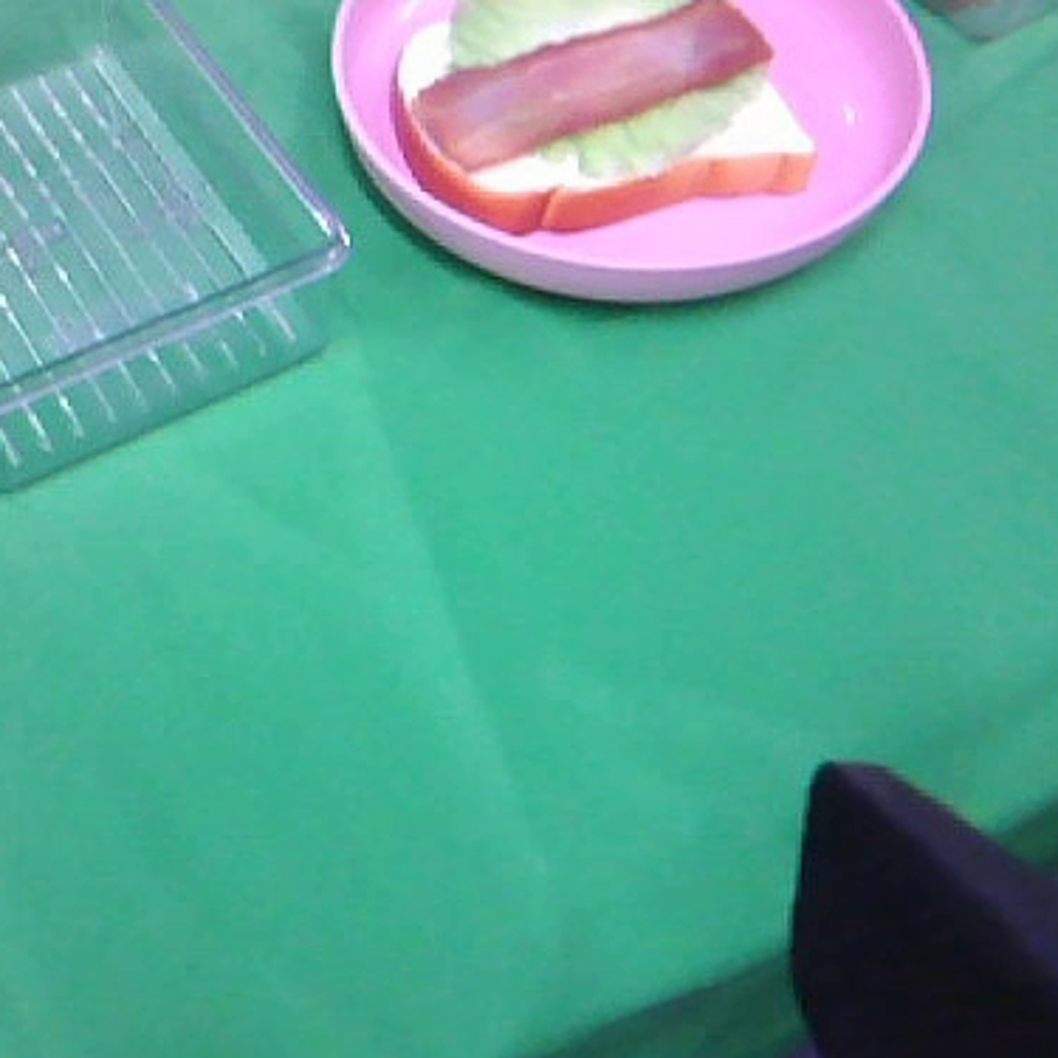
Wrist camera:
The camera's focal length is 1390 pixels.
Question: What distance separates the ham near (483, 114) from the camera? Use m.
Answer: 0.480

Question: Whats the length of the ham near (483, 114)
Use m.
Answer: 0.127

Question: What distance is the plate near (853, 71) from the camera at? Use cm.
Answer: 51.8

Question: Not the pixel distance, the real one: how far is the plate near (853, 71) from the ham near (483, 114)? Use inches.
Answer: 5.8

